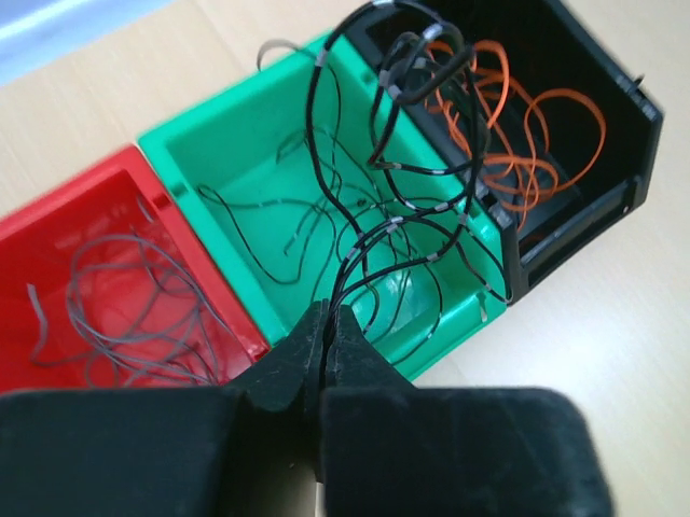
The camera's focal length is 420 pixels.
Q1. camera to the spot at pixel [252, 41] distance pls
A: 13 centimeters
B: 20 centimeters
C: 9 centimeters
D: 30 centimeters
A1. D

Q2. What's the distance to the spot at pixel [139, 353] from the camera position?
A: 25 centimeters
B: 6 centimeters
C: 10 centimeters
D: 16 centimeters
A2. A

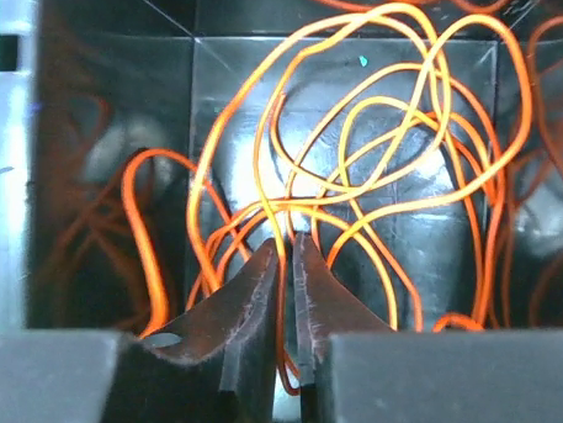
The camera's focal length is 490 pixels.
Q3. camera to the spot at pixel [350, 51] distance pls
A: 3 centimeters
B: 16 centimeters
C: 9 centimeters
D: 5 centimeters
A3. B

Q4. What's the distance to the spot at pixel [247, 292] from the camera position?
A: 5 centimeters
B: 11 centimeters
A4. B

